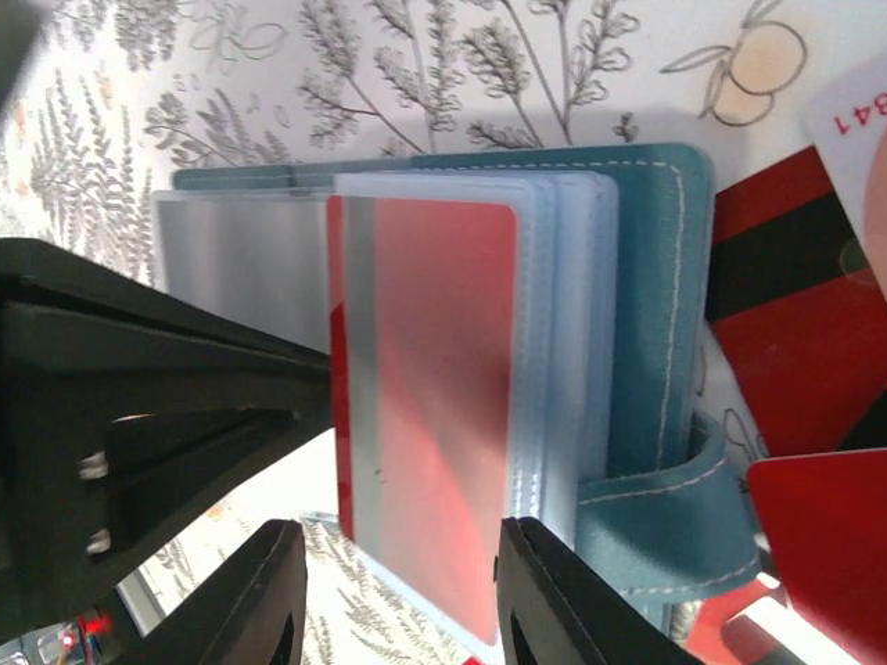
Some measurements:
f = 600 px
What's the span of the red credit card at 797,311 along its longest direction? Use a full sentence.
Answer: A ruler laid along the red credit card at 797,311 would read about 37 mm.
